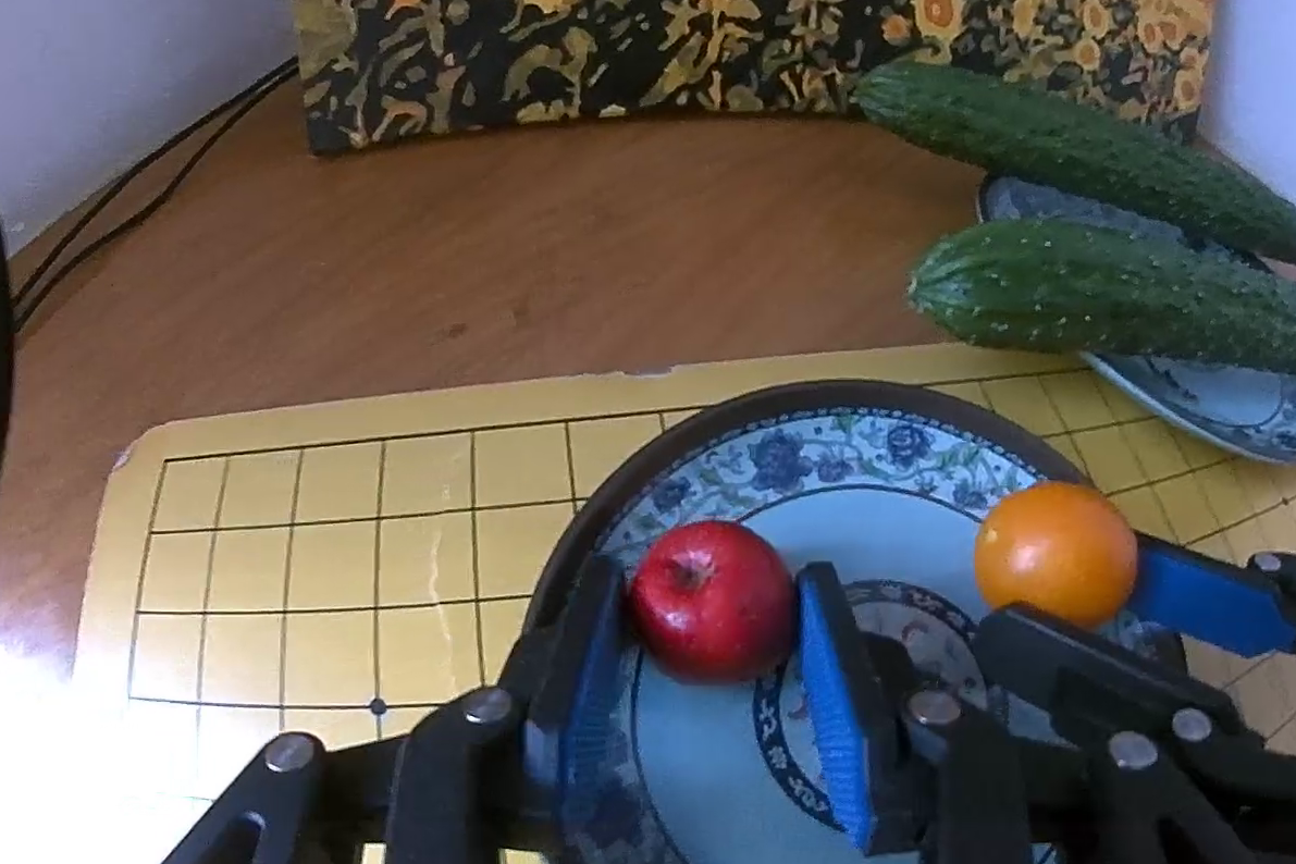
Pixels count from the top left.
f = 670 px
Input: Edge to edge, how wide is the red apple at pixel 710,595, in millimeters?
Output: Something like 29 mm.
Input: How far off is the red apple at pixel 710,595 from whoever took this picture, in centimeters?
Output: I'd say 10.9 cm.
